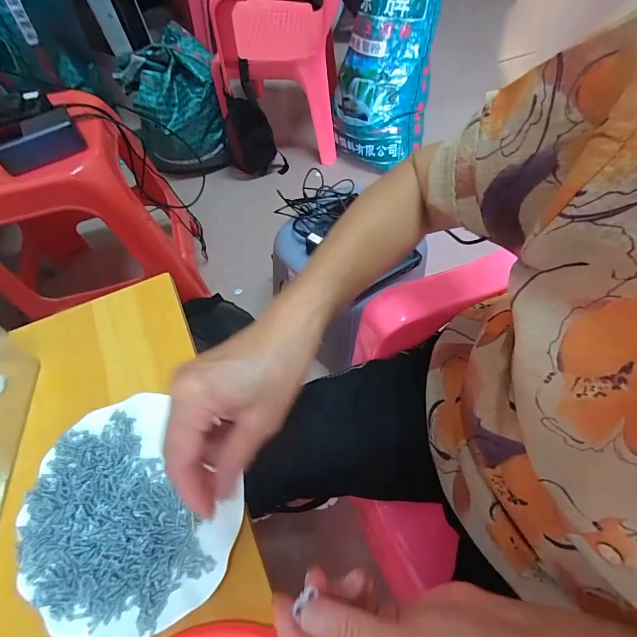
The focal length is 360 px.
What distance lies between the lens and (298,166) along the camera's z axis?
1.190 m

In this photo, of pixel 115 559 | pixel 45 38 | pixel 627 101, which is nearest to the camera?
pixel 627 101

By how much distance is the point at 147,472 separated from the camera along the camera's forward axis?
12.95 inches

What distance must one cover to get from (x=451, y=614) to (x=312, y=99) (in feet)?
3.840

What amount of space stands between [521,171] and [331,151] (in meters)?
1.078

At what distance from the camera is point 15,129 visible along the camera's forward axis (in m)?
0.561

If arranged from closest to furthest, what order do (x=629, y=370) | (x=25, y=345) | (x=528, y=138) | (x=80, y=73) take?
(x=629, y=370) → (x=528, y=138) → (x=25, y=345) → (x=80, y=73)

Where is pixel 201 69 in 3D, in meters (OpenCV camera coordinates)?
(-0.311, -0.662, 0.958)

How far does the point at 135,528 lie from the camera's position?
0.302 m

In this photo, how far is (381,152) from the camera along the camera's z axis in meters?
1.088

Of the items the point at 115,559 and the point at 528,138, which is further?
the point at 115,559

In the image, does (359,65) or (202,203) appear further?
(202,203)

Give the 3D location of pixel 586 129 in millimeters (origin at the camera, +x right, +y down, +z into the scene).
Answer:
(140, -99, 188)

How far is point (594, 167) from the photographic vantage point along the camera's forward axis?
0.169m

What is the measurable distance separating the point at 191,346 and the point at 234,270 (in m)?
0.825

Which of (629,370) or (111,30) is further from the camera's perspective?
(111,30)

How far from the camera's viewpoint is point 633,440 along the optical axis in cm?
19.4

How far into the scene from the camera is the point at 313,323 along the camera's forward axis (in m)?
0.241

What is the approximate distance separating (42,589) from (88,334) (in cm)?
23.5

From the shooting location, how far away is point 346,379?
46.2cm

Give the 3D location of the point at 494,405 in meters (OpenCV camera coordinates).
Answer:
(0.151, 0.075, 0.309)

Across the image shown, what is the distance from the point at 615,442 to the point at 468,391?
154 mm

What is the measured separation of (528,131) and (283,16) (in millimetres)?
1152
